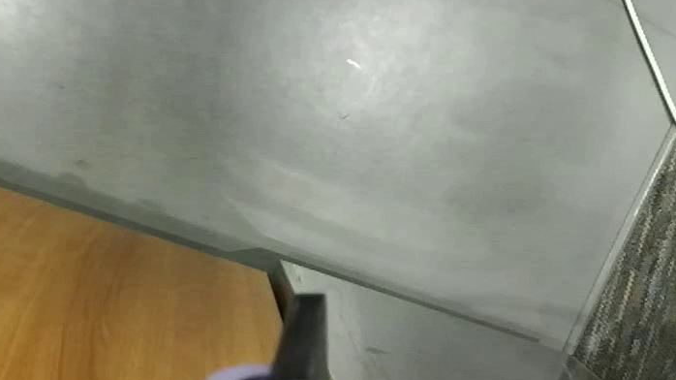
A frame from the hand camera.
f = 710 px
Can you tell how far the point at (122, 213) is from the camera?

Approximately 1.037 m

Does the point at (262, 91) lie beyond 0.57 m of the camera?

Yes

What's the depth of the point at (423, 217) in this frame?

Approximately 1.100 m

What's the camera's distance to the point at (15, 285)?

Approximately 0.729 m

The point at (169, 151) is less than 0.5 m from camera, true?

No

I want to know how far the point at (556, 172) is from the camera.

Approximately 1.117 m

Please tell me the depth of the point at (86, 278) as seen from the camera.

Approximately 0.809 m

